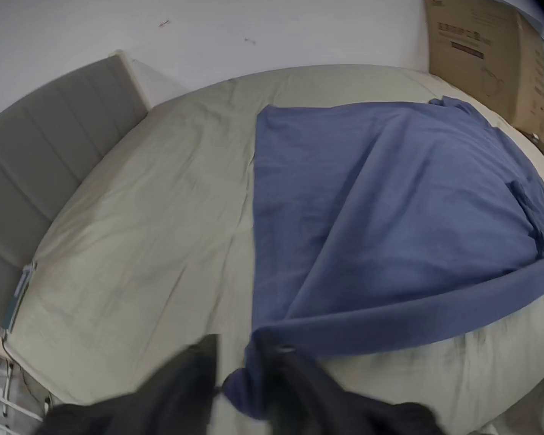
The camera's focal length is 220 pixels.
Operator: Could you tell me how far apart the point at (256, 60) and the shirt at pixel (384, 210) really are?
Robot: 0.99 metres
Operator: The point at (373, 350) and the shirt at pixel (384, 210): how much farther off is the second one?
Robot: 0.08 metres
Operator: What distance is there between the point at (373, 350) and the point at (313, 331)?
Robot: 0.05 metres
